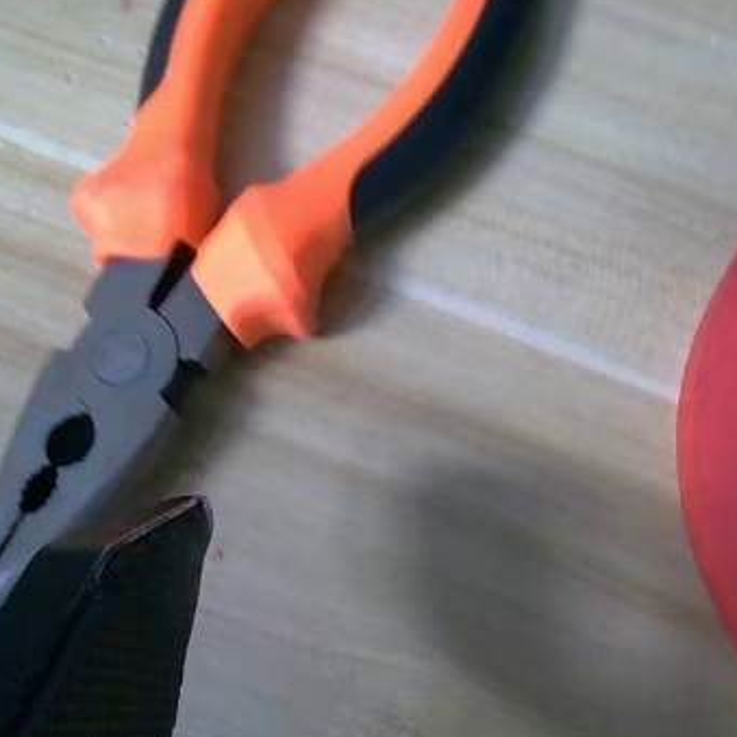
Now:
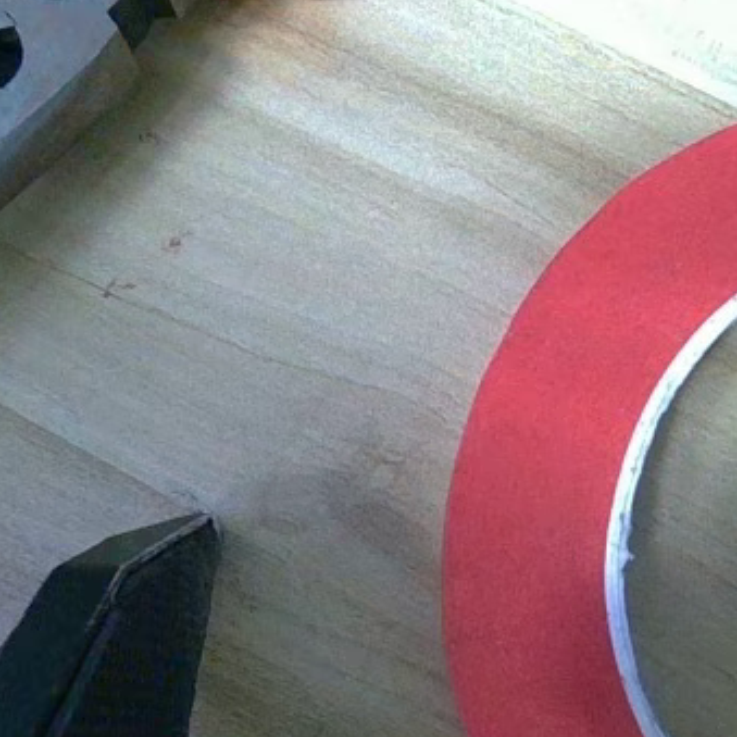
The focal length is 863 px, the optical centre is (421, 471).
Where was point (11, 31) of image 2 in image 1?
[86, 415]
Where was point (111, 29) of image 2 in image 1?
[163, 407]
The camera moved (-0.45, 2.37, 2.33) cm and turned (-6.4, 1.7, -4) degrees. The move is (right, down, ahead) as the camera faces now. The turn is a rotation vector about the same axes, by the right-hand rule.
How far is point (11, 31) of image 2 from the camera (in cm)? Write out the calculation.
Match in image 1: (86, 415)
Lens distortion: small
With the camera's turn undone = (86, 415) rotated by (6.4, -1.7, 4) degrees = (59, 291)
Shift in y = 291 - 31 = 260 px
Pixels from centre = 291 - 471 = -180 px
Depth = (focal length * move down - pixels from centre * move ahead) / shift = (863 * 2.37 - (-180) * 2.33) / 260 = (2045.31 - (-419.4)) / 260 = 2464.71 / 260 = 9.5 cm
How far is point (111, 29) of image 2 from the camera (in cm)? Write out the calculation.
Match in image 1: (163, 407)
Lens distortion: small
With the camera's turn undone = (163, 407) rotated by (6.4, -1.7, 4) degrees = (139, 288)
Shift in y = 288 - 29 = 259 px
Pixels from centre = 288 - 471 = -183 px
Depth = (focal length * move down - pixels from centre * move ahead) / shift = (863 * 2.37 - (-183) * 2.33) / 259 = (2045.31 - (-426.39)) / 259 = 2471.7 / 259 = 9.5 cm
